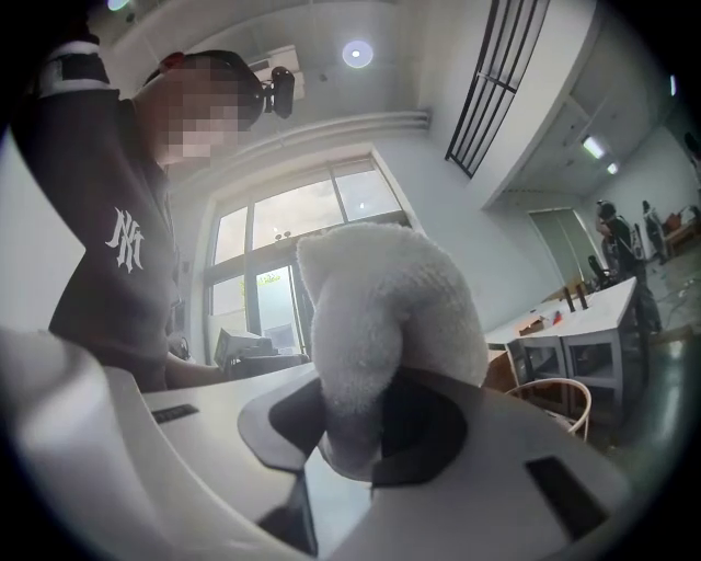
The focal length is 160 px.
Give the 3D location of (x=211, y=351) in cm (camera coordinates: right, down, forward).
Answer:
(-217.8, 108.5, 198.4)

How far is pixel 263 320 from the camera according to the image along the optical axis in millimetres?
2127

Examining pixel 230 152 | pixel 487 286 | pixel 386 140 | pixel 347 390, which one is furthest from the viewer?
pixel 386 140

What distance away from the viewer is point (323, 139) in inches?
107.56

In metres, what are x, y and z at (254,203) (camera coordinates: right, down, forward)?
(-1.964, -1.547, 2.845)

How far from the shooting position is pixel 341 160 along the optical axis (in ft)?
10.02

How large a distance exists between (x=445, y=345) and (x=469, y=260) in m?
2.40

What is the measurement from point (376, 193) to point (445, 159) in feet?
5.48

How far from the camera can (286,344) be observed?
2.01 metres

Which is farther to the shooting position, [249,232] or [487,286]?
[249,232]

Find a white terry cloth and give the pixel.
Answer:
(382, 306)

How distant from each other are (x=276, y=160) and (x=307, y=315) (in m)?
3.02

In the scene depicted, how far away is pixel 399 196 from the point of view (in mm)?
2518

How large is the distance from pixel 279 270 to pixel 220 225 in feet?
6.36

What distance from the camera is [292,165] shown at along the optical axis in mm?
2832

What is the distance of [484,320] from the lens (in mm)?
1666

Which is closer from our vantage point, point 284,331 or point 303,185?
point 284,331

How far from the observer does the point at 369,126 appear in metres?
2.67
